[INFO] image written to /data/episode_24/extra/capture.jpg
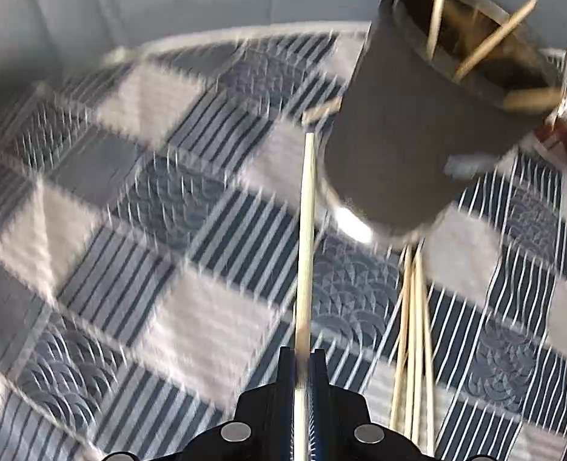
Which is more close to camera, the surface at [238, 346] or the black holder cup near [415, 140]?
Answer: black holder cup near [415, 140]
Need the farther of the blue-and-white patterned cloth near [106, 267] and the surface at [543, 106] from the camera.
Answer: blue-and-white patterned cloth near [106, 267]
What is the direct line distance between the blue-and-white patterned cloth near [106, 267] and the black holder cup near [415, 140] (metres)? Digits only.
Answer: 0.228
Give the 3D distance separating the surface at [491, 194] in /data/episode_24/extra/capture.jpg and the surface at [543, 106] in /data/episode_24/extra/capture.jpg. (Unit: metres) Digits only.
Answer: 0.185
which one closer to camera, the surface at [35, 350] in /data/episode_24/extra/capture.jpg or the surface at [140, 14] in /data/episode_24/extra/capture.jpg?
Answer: surface at [35, 350] in /data/episode_24/extra/capture.jpg
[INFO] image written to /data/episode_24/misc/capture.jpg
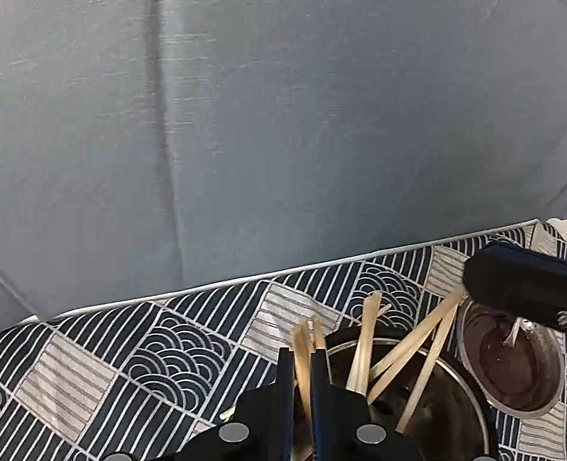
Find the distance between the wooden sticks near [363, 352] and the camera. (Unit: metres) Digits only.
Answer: 0.148
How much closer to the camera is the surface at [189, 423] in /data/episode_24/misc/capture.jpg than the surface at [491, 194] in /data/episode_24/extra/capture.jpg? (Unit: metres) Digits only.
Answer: 0.067
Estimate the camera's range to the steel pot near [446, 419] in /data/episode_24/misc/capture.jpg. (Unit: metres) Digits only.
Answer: 0.152
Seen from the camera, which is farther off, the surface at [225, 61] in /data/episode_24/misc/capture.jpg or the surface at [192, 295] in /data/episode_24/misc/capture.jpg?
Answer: surface at [192, 295] in /data/episode_24/misc/capture.jpg
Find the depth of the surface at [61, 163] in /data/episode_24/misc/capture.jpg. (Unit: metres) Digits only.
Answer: 0.187
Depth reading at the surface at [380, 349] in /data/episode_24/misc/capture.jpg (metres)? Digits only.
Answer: 0.158
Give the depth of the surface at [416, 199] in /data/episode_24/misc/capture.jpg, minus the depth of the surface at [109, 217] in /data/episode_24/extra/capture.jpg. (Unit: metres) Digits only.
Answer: 0.067
